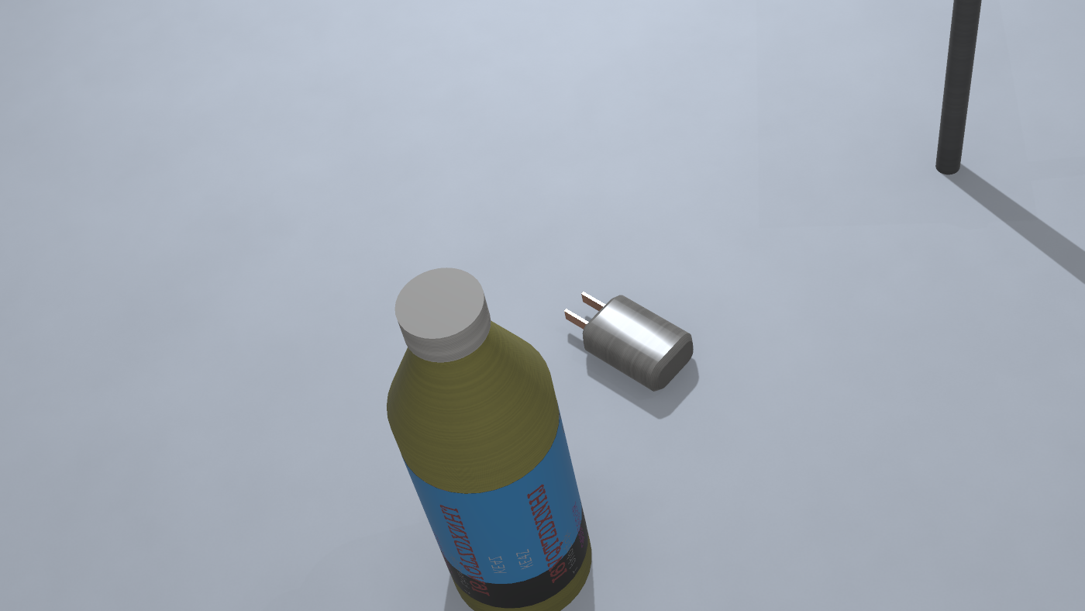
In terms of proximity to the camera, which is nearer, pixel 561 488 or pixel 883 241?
pixel 561 488

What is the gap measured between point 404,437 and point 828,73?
37.6cm

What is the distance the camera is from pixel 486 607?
1.866 ft

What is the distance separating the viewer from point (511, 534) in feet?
1.700

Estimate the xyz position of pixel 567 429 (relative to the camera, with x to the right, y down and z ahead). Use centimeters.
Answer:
(1.1, 5.7, 63.1)

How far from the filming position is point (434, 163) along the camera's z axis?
29.61 inches

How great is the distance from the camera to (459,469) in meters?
0.481

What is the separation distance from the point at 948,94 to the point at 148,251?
0.418 meters

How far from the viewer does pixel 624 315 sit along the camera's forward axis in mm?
643

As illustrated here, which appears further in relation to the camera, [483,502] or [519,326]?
[519,326]

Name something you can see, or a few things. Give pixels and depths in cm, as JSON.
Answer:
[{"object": "charger", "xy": [635, 340], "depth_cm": 63.3}]

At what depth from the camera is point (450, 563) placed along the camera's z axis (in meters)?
0.555

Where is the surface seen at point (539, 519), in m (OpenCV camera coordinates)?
(-0.001, 0.080, 0.519)

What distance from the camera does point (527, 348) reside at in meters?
0.495

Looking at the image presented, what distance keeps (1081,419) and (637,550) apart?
20.0 centimetres

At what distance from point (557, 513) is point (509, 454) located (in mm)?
57

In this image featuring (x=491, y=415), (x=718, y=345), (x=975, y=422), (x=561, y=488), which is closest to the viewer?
(x=491, y=415)

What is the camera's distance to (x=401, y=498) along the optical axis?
0.621 meters
